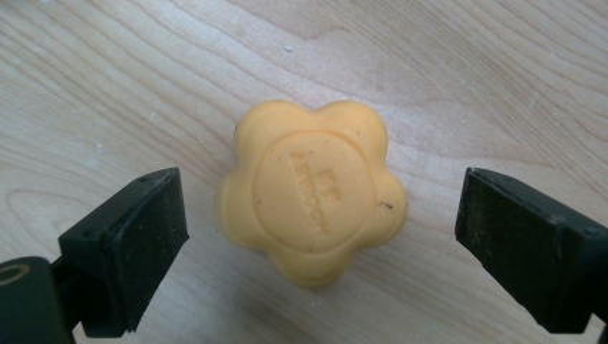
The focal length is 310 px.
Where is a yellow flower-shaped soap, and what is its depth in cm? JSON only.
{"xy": [311, 201], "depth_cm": 9.5}
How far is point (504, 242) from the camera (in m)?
0.075
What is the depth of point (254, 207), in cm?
9.6
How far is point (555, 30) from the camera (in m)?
0.132
